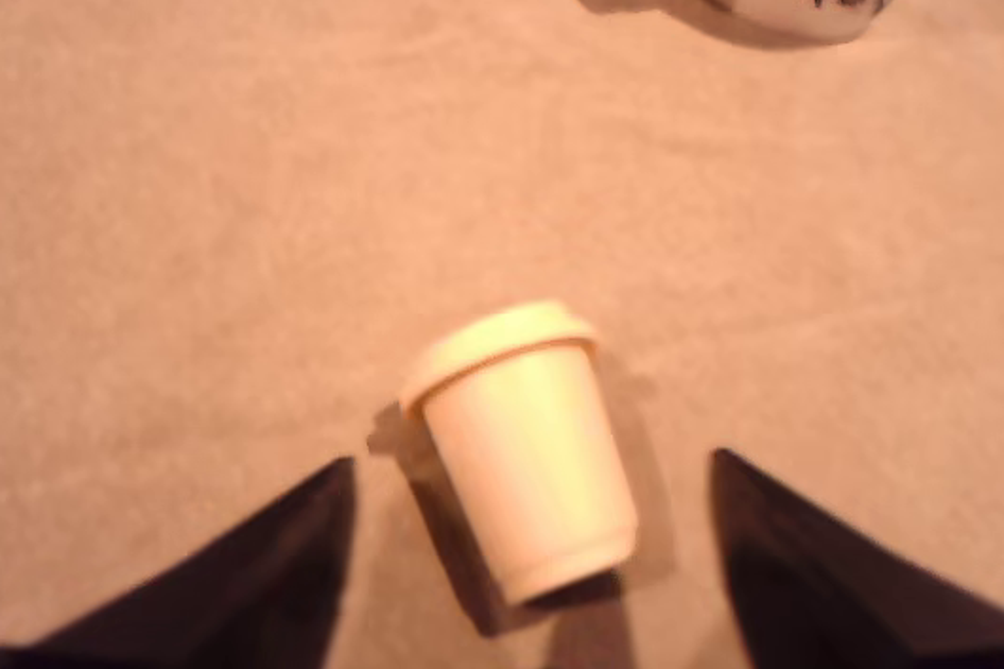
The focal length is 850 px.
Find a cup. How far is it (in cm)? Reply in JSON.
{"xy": [503, 392], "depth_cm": 13.6}
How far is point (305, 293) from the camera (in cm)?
17.0
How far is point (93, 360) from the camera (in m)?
0.152
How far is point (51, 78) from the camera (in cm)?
19.0
